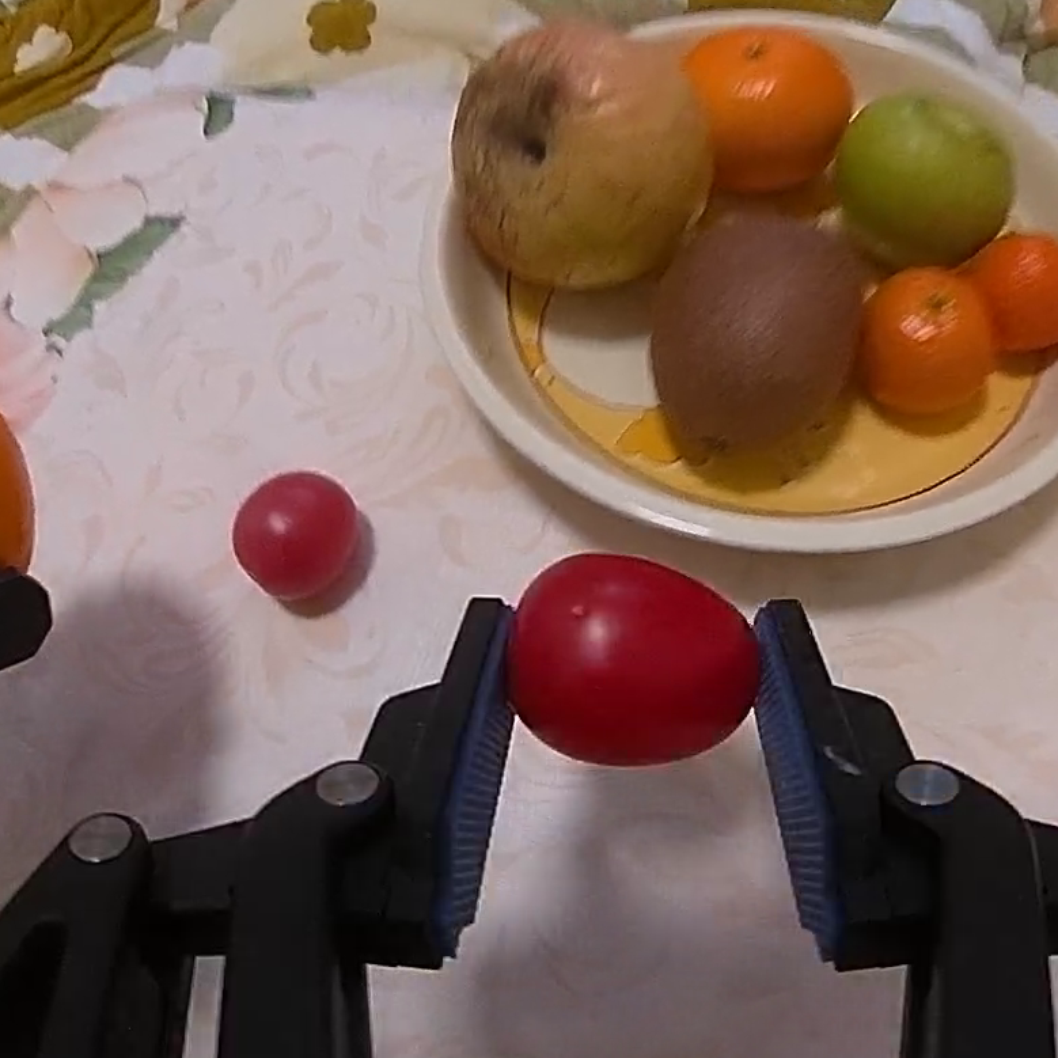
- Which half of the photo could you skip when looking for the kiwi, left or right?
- left
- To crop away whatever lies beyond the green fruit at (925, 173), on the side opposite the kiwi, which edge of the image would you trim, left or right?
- right
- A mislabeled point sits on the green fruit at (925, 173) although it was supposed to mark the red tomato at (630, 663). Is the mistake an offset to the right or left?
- right
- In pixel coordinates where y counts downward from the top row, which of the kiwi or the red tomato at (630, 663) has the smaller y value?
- the kiwi
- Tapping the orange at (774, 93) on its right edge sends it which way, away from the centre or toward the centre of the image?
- toward the centre
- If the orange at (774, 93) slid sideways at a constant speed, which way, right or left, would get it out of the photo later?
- left
